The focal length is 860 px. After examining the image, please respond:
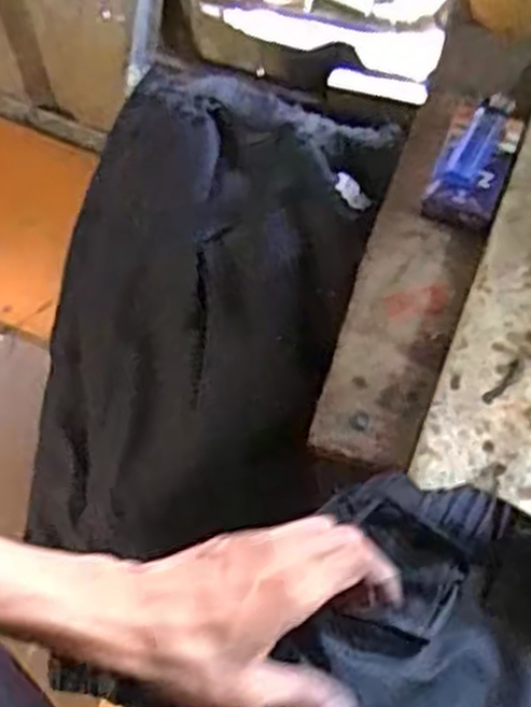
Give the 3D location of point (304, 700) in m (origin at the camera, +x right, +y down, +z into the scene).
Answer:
(0.020, 0.182, 0.431)

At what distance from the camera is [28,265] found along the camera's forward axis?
154.9 cm

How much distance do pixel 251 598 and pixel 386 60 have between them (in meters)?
0.973

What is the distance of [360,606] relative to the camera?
18.61 inches

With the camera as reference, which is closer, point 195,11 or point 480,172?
point 480,172

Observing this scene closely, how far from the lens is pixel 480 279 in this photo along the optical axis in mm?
605

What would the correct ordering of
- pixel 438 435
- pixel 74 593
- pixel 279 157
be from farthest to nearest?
pixel 279 157
pixel 438 435
pixel 74 593

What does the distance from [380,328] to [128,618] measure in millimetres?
296

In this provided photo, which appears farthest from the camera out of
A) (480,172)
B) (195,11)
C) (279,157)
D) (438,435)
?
(195,11)

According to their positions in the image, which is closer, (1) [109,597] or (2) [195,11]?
(1) [109,597]

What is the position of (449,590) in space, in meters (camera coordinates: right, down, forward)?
(0.107, 0.138, 0.478)

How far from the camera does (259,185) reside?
37.68 inches

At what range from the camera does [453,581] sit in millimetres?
479

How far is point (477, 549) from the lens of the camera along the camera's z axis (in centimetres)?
48.0

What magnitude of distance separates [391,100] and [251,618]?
3.230ft

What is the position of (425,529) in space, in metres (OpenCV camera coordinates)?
(0.095, 0.104, 0.489)

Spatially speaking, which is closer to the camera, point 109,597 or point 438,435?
point 109,597

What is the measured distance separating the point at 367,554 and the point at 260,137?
0.621 metres

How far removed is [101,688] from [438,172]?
966 millimetres

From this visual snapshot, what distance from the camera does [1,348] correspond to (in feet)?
5.153

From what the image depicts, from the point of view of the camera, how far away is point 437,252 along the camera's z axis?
0.636 metres

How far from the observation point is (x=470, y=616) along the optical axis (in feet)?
1.549

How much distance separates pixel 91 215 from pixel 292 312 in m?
0.274
